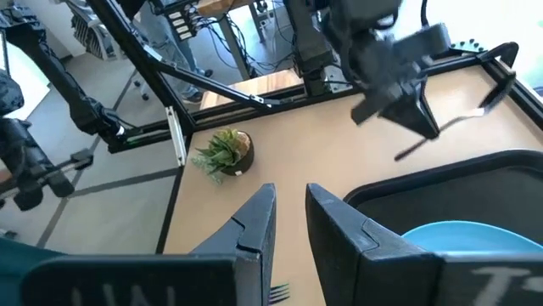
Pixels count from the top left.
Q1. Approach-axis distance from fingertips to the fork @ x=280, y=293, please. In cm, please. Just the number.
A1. 23.4

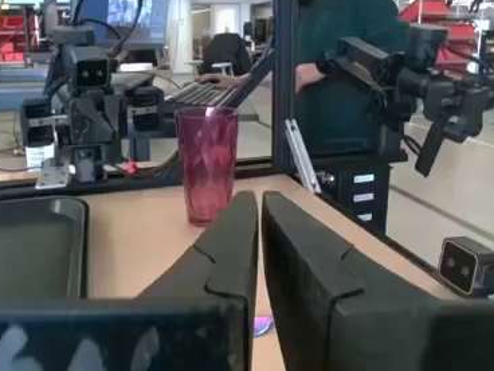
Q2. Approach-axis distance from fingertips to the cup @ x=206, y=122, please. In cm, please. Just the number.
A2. 41.6

